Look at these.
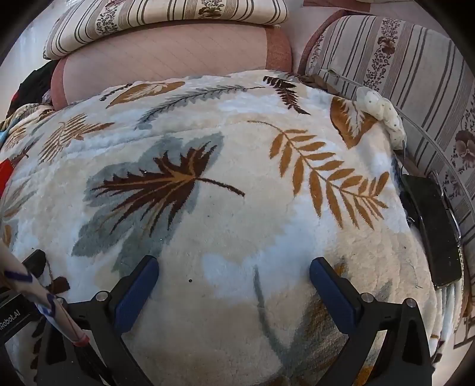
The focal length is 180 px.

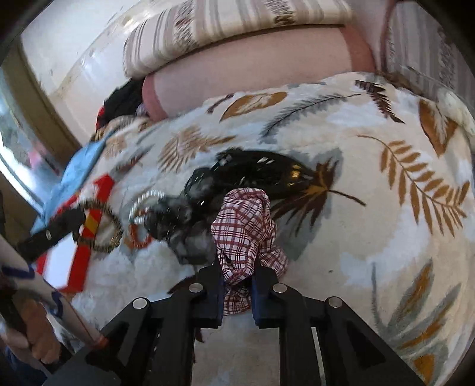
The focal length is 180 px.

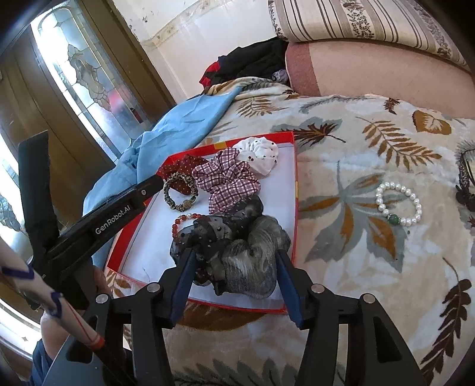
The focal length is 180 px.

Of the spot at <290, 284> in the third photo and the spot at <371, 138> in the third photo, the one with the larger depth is the spot at <371, 138> in the third photo.
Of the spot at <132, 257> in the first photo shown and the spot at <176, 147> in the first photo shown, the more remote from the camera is the spot at <176, 147> in the first photo shown.
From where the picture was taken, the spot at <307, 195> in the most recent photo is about 21.6 centimetres away.
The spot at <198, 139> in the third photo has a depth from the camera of 43.3 centimetres.
